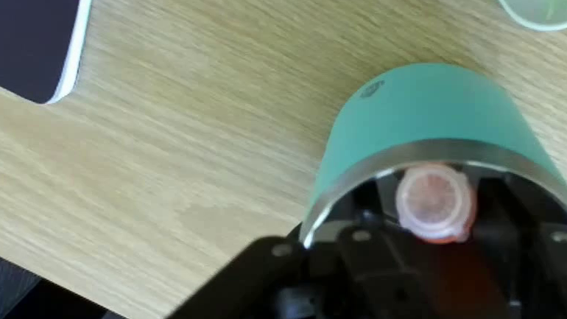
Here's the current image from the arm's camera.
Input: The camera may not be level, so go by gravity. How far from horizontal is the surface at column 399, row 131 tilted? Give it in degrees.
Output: 89
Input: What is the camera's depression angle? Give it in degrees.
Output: 63
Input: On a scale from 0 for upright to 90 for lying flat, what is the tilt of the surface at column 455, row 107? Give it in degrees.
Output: 0
